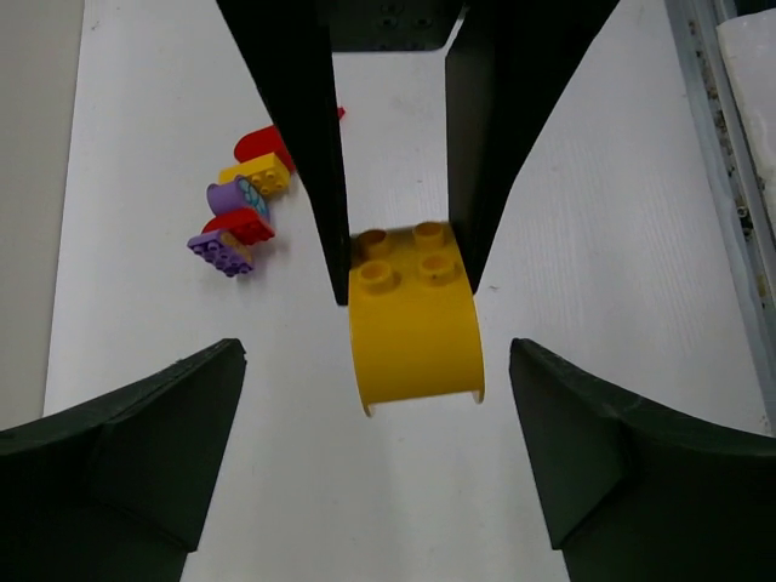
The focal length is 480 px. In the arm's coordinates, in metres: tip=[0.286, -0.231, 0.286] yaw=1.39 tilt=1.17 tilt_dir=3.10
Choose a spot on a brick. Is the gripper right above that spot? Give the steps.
Brick: pixel (415, 318)
Where the gripper would land: (487, 393)
Error right in the image ≈ 0.022 m (measured in the arm's xy plane; from this camera angle, the point appears left of the landing spot)
Error up in the image ≈ 0.003 m
Image right, in the arm's axes = (cos(yaw), sin(yaw)) = (cos(1.39), sin(1.39)) = (0.180, 0.984)
Image up, in the arm's axes = (-sin(yaw), cos(yaw)) = (-0.984, 0.180)
Move = error right × image right + error up × image up = 0.022 × (0.180, 0.984) + 0.003 × (-0.984, 0.180) = (0.001, 0.022) m
New position = tip + move = (0.286, -0.231) + (0.001, 0.022) = (0.287, -0.209) m
Distance to move = √(0.001² + 0.022²) = 0.022 m
Lined up (within 0.02 m)? 0.022 ≥ 0.02, so no
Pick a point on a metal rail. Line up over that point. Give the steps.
Metal rail: pixel (728, 182)
Where the gripper would land: (487, 393)
Error right in the image ≈ 0.202 m
Error up in the image ≈ 0.160 m
Image right, in the arm's axes = (cos(yaw), sin(yaw)) = (cos(1.39), sin(1.39)) = (0.180, 0.984)
Image up, in the arm's axes = (-sin(yaw), cos(yaw)) = (-0.984, 0.180)
Move = error right × image right + error up × image up = 0.202 × (0.180, 0.984) + 0.160 × (-0.984, 0.180) = (-0.121, 0.228) m
New position = tip + move = (0.286, -0.231) + (-0.121, 0.228) = (0.165, -0.003) m
Distance to move = √((-0.121)² + 0.228²) = 0.258 m
Lined up before the move (within 0.02 m)? 0.258 ≥ 0.02, so no
